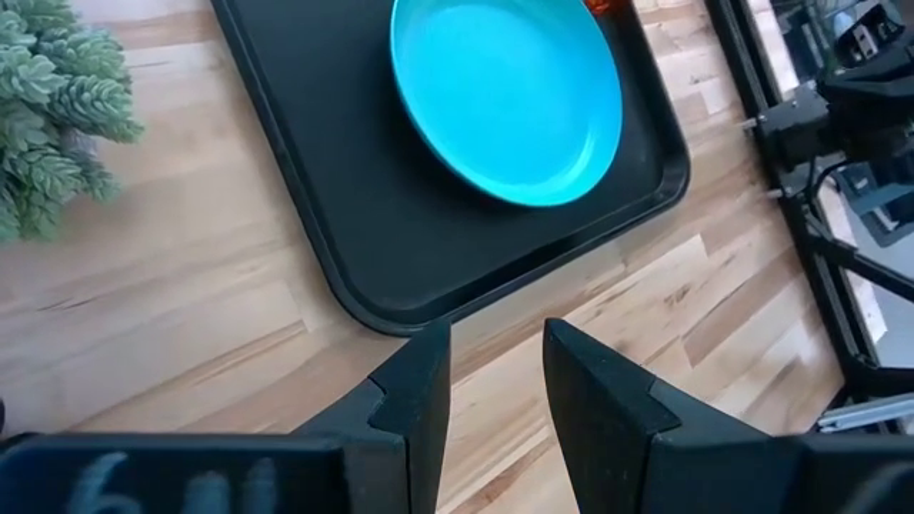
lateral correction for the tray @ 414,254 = left
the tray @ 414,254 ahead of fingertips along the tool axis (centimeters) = 26.4
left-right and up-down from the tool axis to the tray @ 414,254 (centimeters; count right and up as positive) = -4.8, -7.0
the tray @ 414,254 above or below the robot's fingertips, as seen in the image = above
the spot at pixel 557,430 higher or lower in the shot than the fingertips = lower
